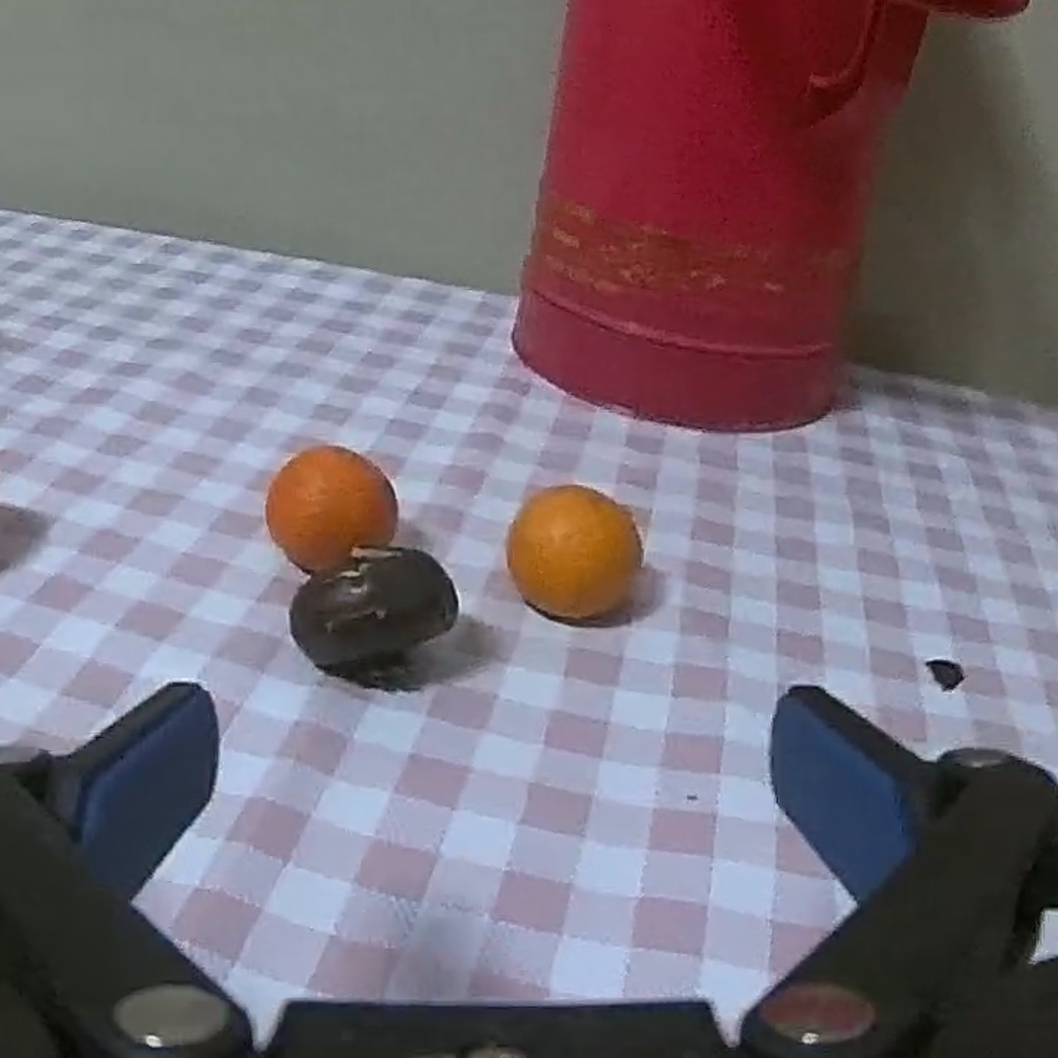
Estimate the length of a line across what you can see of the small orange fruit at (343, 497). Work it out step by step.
True size ≈ 3.8 cm
Edge pixels: (268, 530), (387, 479)
Size in pixels = √((387 - 268)² + (530 - 479)²) = 129 px
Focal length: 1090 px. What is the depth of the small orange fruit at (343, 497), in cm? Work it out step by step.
Depth = focal length · true size / size in pixels = 1090 · 3.8 / 129 = 32.1 cm
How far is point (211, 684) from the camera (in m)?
0.262
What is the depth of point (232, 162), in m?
0.607
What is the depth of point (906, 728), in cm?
27.7
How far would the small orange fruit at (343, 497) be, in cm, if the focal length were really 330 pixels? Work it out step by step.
Depth = focal length · true size / size in pixels = 330 · 3.8 / 129 = 9.7 cm
